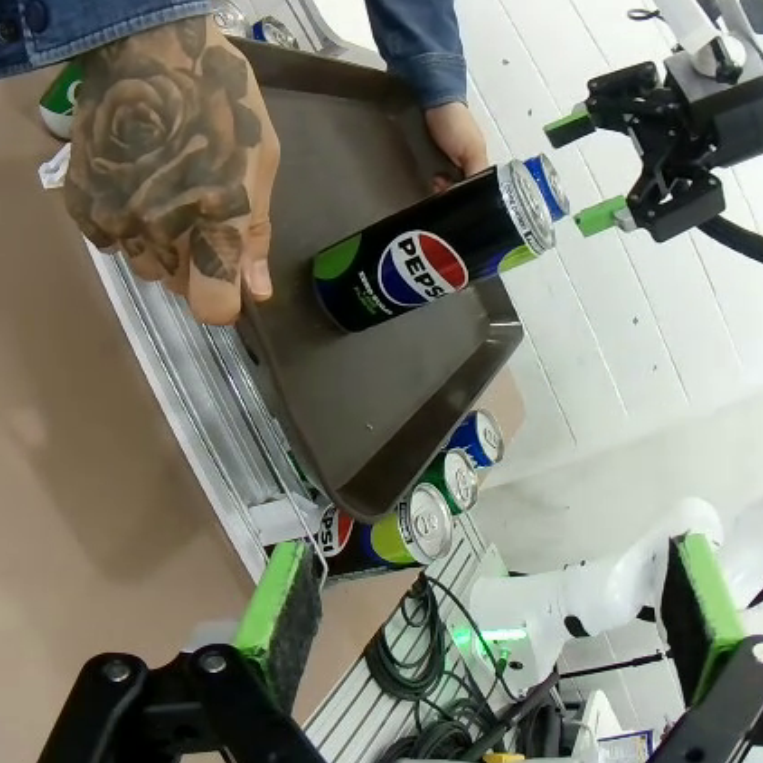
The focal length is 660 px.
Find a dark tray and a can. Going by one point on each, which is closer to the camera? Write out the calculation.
Dark tray: pixel (369, 404), depth ≈ 43.2 cm
Can: pixel (445, 241), depth ≈ 37.2 cm
Depths: 37.2 < 43.2
Answer: can
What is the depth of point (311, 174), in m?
0.46
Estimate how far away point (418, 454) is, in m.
0.44
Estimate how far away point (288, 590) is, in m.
0.12
